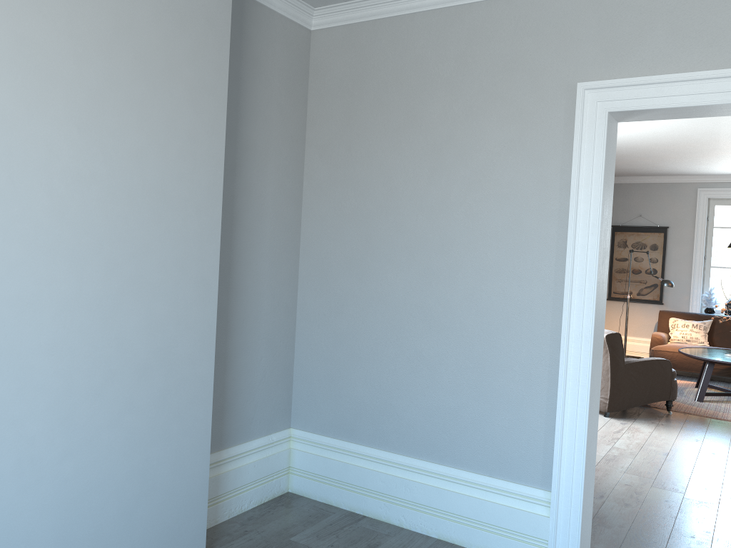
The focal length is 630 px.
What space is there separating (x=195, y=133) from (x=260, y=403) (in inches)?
61.2

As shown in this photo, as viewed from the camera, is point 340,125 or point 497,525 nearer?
point 497,525

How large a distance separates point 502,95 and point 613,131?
0.54 metres

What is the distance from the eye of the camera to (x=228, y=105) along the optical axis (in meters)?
3.11

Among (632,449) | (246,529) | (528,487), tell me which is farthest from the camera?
(632,449)

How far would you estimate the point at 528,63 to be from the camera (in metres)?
2.96

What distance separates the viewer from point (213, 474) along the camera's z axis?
10.3 feet

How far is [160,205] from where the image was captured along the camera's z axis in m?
2.46

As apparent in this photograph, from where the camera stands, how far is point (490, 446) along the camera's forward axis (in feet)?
10.00

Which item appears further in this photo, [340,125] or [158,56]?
[340,125]

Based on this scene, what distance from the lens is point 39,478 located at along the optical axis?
2107 millimetres

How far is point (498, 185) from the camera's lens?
3.03 metres

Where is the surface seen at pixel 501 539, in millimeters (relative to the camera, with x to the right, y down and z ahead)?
(638, 1264, 2971)

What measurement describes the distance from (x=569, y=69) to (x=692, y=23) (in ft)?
1.67

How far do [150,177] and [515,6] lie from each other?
186 cm

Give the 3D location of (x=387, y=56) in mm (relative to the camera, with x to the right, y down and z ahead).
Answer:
(119, -1136, 3360)

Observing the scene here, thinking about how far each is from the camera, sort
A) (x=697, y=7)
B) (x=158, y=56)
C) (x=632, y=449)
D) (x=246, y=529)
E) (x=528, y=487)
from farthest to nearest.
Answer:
(x=632, y=449) > (x=246, y=529) > (x=528, y=487) > (x=697, y=7) > (x=158, y=56)

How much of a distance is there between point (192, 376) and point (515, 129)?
1.84 metres

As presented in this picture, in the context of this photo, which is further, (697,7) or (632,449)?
(632,449)

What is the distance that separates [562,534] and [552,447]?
0.38m

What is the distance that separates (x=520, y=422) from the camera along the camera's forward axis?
2.97 meters

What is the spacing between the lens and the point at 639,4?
8.87 ft

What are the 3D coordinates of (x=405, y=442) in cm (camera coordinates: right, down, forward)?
(21, 90, 329)
